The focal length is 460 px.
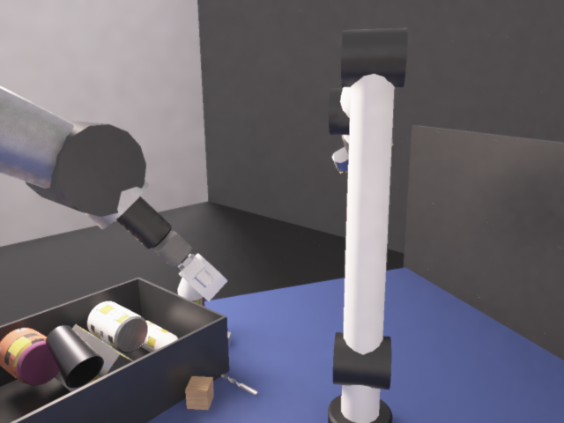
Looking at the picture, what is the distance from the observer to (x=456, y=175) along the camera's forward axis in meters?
1.185

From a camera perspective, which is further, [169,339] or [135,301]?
[135,301]

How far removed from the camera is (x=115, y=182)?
1.762 ft

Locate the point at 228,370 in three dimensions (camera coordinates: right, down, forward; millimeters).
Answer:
(-106, 316, 920)

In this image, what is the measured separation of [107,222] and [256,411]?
451mm

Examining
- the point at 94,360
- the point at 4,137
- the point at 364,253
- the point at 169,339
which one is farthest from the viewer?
the point at 169,339

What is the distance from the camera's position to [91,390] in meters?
0.691

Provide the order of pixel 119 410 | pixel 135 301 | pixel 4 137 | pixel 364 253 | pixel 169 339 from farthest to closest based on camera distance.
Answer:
pixel 135 301 → pixel 169 339 → pixel 119 410 → pixel 364 253 → pixel 4 137

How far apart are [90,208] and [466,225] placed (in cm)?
94.0

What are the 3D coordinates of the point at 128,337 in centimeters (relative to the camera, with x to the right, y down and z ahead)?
(-29.5, 24.2, 88.7)

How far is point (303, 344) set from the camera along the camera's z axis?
3.332ft

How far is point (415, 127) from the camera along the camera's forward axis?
1320 millimetres

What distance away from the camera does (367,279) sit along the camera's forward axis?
677 mm

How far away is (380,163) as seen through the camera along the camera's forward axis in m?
0.650

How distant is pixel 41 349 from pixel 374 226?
1.965 feet

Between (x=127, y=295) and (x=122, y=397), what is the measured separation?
13.83 inches

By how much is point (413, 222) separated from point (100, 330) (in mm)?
905

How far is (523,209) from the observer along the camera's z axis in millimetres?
999

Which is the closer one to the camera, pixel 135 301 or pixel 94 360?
pixel 94 360

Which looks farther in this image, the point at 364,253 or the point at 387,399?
the point at 387,399

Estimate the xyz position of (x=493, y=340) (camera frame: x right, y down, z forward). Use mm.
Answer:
(468, 285, 1021)

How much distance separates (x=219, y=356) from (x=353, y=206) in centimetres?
42.7

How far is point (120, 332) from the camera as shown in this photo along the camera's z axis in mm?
872
